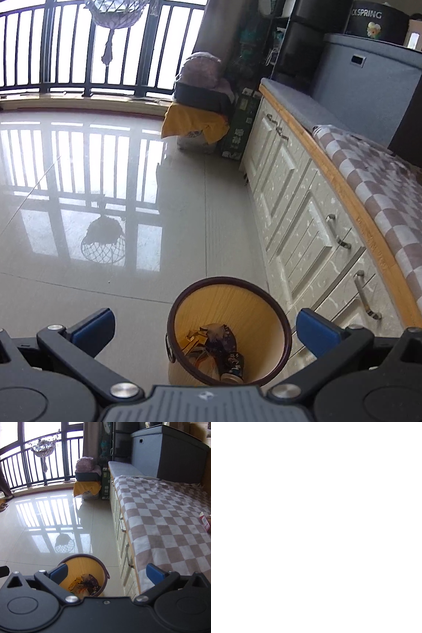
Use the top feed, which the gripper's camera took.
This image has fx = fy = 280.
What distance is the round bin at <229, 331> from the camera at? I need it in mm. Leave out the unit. 643
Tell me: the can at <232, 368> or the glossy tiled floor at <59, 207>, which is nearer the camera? can
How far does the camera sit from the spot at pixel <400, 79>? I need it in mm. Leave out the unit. 604
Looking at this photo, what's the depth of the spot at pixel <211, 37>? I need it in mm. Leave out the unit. 1565
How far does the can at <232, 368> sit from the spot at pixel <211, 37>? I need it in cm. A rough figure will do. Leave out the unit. 183
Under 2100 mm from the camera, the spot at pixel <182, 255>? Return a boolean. True
